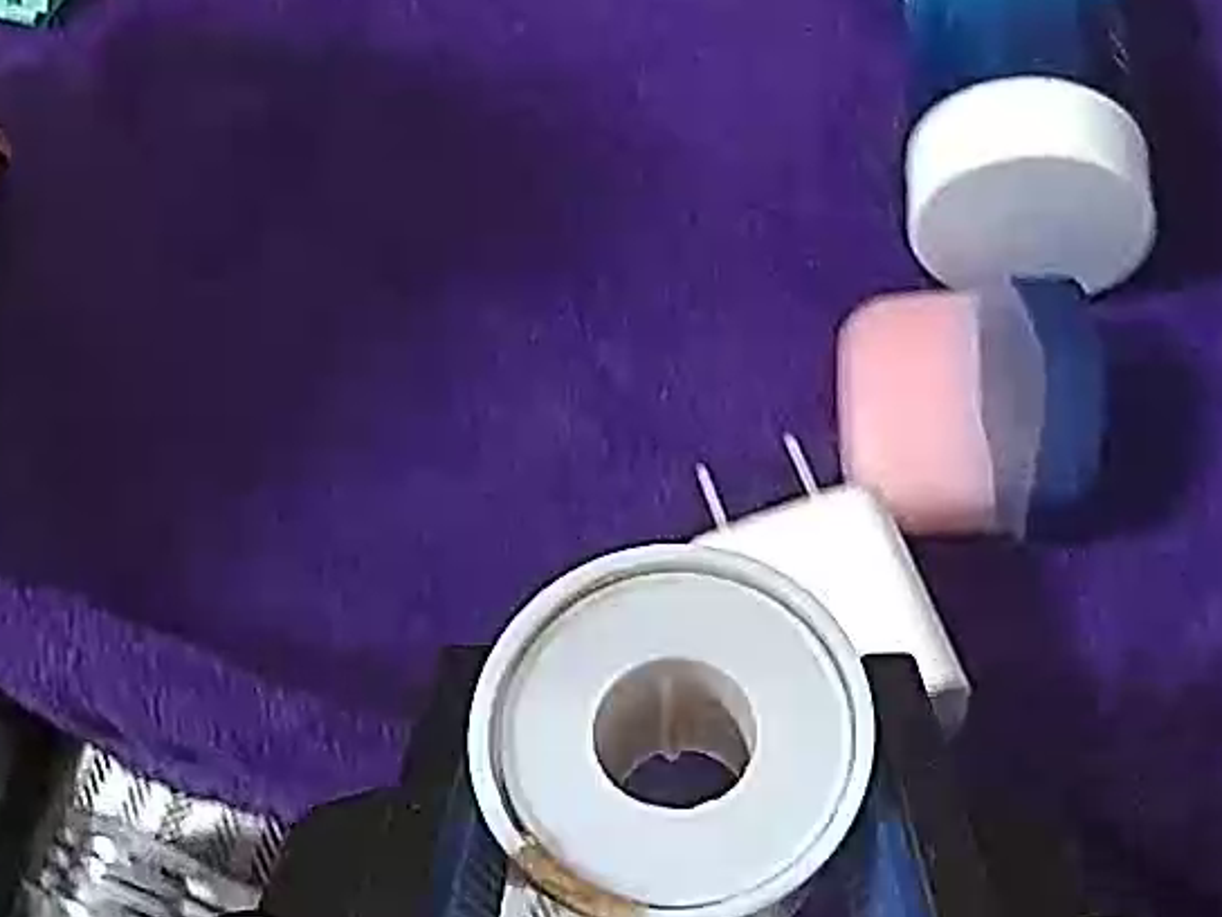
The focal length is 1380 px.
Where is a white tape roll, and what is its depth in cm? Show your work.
Position in the image: (654, 670)
Edges: (499, 639), (846, 838)
Span in the image = sqrt((846 - 499)**2 + (838 - 639)**2) = 400 px
Physical span ~ 2.9 cm
Distance from the camera = focal length * physical span / span in the image = 1380 * 2.9 / 400 = 10.0 cm
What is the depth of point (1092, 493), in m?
0.188
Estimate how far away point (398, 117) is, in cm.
24.4
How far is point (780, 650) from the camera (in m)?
0.099
